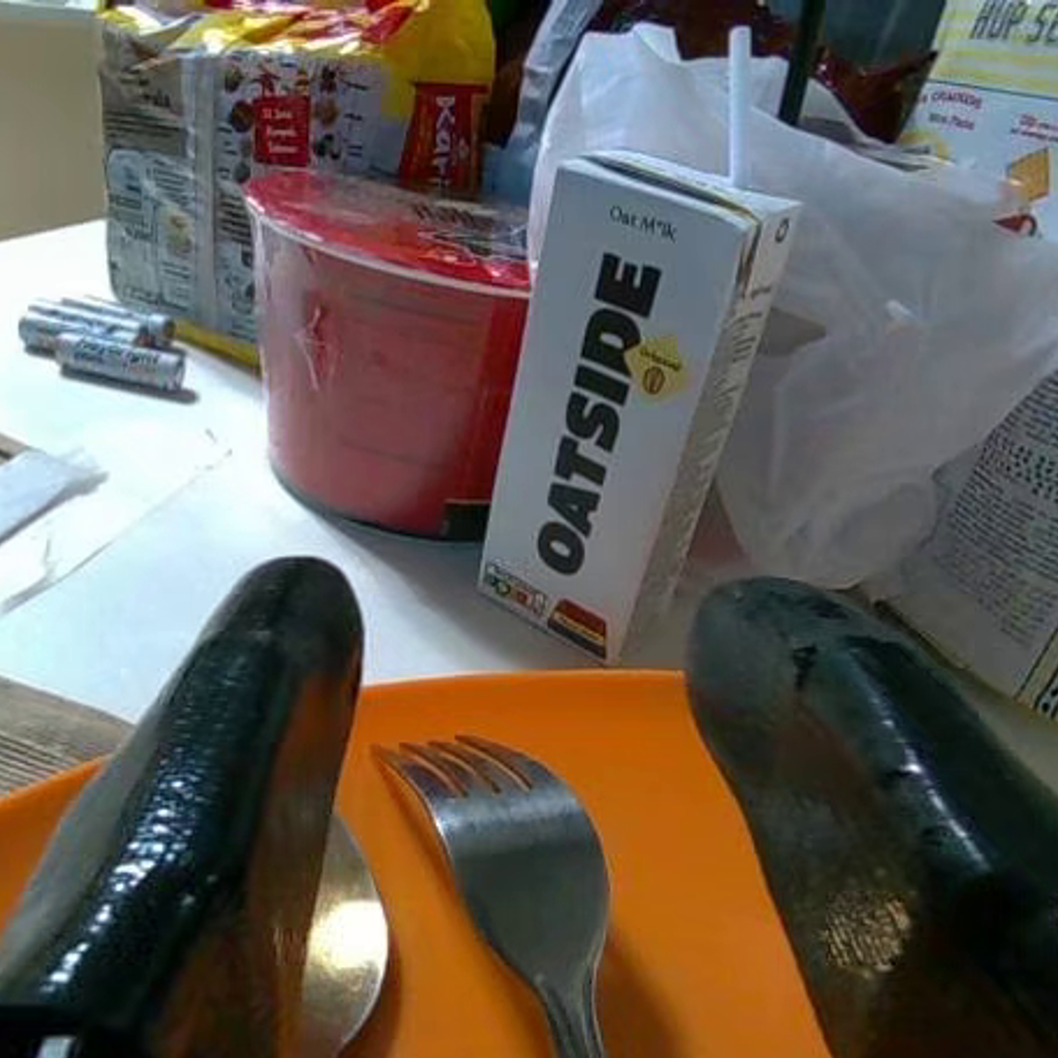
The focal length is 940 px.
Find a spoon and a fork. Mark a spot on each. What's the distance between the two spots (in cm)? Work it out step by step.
Spoon: pixel (332, 938), depth: about 13.9 cm
Fork: pixel (516, 868), depth: about 14.9 cm
Gap in the image plane: about 2.9 cm
Depth gap = 14.9 - 13.9 = 1.0 cm
Straight-line distance = sqrt(gap in the image plane^2 + depth gap^2) = sqrt(2.9^2 + 1.0^2) = 3.1 cm
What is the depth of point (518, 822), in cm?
15.5
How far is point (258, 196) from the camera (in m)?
0.262
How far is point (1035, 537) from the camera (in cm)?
23.2
